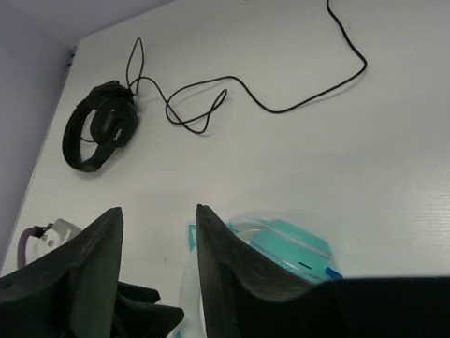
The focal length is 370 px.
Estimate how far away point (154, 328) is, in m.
0.378
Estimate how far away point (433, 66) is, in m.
0.390
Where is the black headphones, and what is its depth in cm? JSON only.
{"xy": [115, 121], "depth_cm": 61.7}
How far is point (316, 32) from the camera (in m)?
0.499
